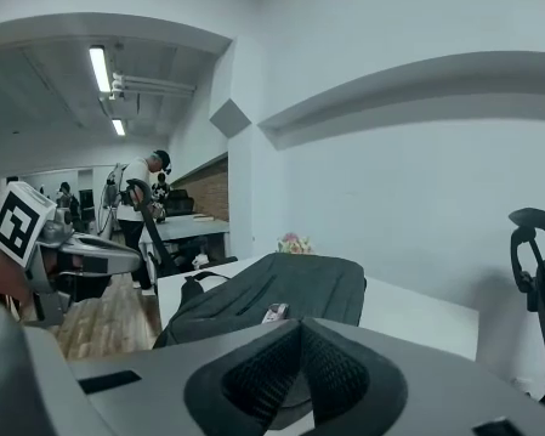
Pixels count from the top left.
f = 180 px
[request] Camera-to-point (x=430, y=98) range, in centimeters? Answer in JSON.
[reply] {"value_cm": 45.1}
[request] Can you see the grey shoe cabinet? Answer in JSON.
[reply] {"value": false}
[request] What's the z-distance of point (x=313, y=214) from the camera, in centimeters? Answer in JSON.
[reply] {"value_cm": 99.0}
